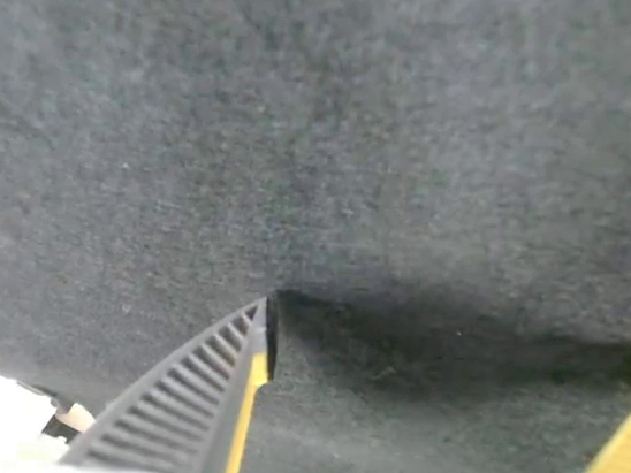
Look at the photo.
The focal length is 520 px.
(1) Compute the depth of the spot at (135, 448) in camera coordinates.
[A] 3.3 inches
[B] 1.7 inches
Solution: A
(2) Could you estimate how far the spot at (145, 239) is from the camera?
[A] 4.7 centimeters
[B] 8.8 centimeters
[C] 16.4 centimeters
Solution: C
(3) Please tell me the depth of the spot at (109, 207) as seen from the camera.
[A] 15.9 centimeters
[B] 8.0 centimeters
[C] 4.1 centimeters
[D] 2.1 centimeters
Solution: A
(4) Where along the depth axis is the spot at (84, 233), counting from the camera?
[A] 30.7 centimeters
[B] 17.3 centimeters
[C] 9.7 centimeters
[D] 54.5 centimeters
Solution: B
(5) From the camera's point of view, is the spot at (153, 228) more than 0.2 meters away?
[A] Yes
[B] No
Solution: B
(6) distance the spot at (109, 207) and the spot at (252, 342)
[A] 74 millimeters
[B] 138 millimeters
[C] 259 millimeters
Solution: A
